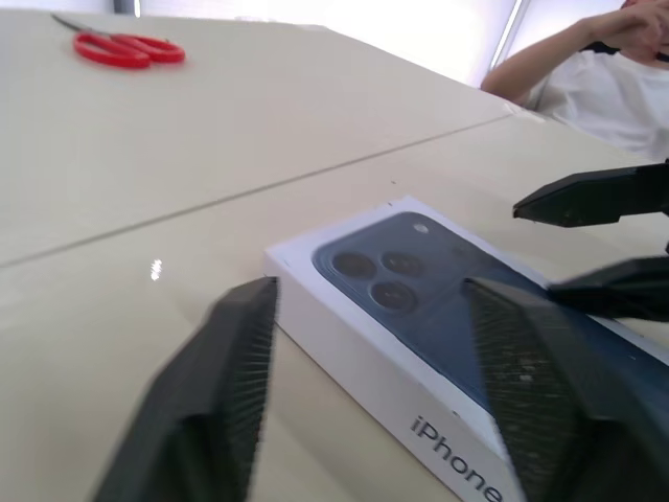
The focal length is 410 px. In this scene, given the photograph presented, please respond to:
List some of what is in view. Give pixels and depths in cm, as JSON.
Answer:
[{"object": "white box", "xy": [356, 361], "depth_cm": 13.9}]

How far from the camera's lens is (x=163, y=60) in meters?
0.423

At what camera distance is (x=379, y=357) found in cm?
13.0

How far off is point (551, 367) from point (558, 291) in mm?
124

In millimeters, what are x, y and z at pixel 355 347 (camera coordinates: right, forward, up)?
(7, 137, -31)

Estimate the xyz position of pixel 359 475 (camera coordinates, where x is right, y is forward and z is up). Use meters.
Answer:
(0.008, 0.135, -0.073)

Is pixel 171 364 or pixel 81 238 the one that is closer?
pixel 171 364

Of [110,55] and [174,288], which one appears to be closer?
[174,288]

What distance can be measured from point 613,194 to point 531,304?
13.3 cm

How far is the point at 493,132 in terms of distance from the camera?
0.504m

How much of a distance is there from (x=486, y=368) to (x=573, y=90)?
3.128 ft

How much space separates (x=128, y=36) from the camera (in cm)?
43.2

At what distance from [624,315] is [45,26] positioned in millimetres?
573

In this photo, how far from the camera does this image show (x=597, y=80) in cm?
84.5

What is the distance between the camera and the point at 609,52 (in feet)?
2.697

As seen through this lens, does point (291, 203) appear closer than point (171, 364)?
No

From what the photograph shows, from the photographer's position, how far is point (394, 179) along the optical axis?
1.067ft

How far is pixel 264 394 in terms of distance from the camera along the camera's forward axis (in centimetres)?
8.5
